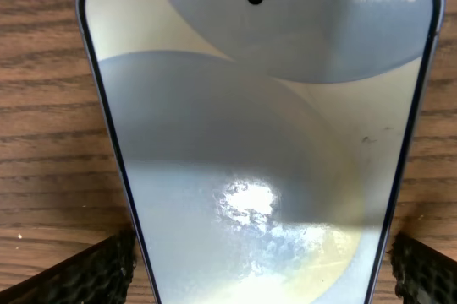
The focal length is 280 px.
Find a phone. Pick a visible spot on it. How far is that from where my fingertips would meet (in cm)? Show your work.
Where the fingertips would meet: at (262, 249), depth ≈ 9.5 cm
Phone: at (260, 91), depth ≈ 7.0 cm
Ahead = object depth - fingertip depth = 7.0 - 9.5 = -2.5 cm
Right of the fingertips ≈ 0.0 cm
Down from the fingertips ≈ -4.9 cm
Total distance = sqrt(ahead^2 + right^2 + down^2) = sqrt((-2.5)^2 + 0.0^2 + (-4.9)^2) = 5.5 cm
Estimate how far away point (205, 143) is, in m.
0.077
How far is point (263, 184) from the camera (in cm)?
8.2
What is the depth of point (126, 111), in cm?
7.3
